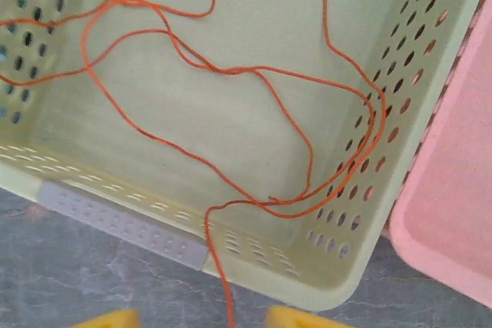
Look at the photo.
Need to move the gripper away from the pink basket at column 455, row 219 — which way sideways should it go?
Answer: Left
Is your hand currently to the right of the yellow basket at column 132, row 222?
Answer: Yes
Is the pink basket at column 455, row 219 a place that the yellow basket at column 132, row 222 reaches by moving closer to the camera or farther from the camera?
Answer: Farther
